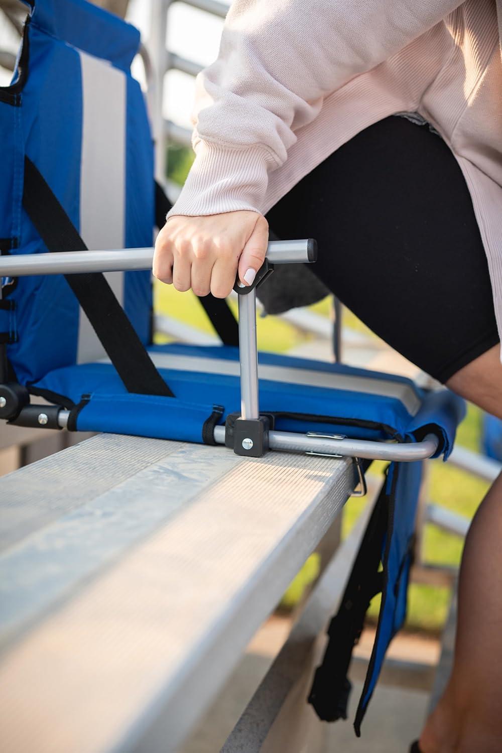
the ribbed sleeve cuff estimated length - 109mm
the black plastic clamp near (248, 435) grip opening - 41mm
distance camera to the ribbed sleeve cuff - 938mm
the black plastic clamp near (248, 435) distance from viewpoint - 965mm
